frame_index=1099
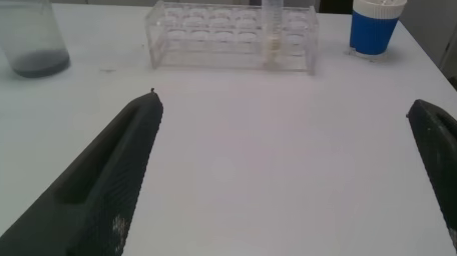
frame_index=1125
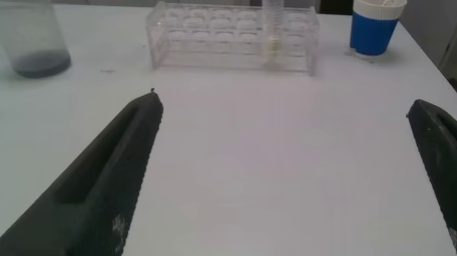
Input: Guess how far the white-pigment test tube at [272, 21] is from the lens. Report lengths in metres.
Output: 0.443 metres.
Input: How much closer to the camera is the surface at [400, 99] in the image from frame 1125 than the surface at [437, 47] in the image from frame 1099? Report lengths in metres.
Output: 1.058 metres.
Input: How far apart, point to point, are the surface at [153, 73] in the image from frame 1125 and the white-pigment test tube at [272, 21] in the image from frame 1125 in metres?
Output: 0.186 metres.
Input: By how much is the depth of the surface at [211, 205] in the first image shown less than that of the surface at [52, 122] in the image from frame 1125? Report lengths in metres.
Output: 0.101 metres.
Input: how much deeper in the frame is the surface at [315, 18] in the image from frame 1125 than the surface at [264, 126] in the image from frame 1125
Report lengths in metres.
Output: 0.068 metres.
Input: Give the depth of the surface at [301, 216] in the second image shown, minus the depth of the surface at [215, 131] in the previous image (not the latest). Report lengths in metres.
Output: -0.089 metres.
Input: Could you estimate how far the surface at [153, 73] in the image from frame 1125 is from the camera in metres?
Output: 0.481 metres.
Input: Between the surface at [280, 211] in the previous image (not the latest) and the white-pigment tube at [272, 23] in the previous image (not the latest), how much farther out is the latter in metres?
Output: 0.153 metres.
